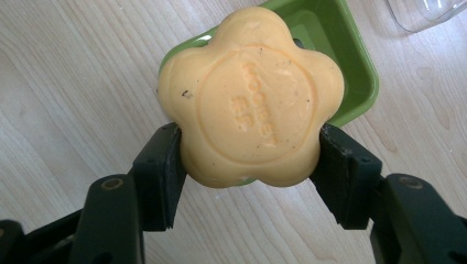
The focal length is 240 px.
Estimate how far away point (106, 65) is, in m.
0.162
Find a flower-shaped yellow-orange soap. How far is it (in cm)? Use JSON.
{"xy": [250, 96], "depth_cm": 6.3}
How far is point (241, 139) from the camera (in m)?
0.065
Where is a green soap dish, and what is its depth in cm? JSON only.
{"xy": [353, 66], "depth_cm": 15.8}
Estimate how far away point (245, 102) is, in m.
0.063
